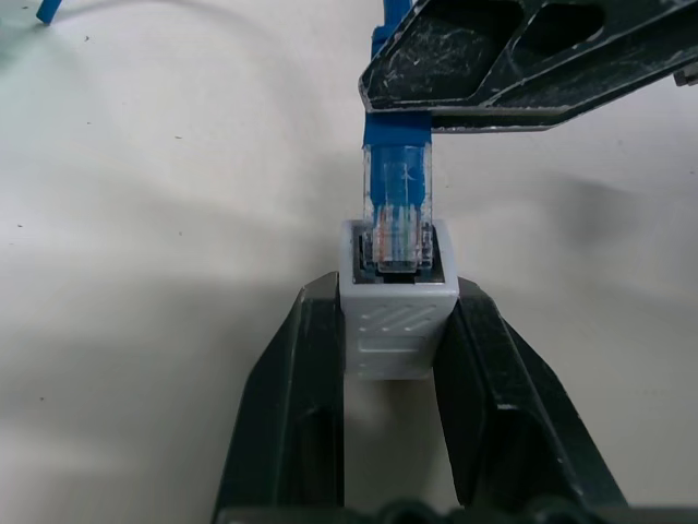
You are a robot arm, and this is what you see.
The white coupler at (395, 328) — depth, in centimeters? 8.1cm.
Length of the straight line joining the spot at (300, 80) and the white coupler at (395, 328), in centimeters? 11.1cm.
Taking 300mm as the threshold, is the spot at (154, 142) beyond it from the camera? No.
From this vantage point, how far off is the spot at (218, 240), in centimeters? 11.8cm.
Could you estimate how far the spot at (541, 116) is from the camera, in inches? 2.7in.
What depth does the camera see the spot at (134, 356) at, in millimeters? 100mm.
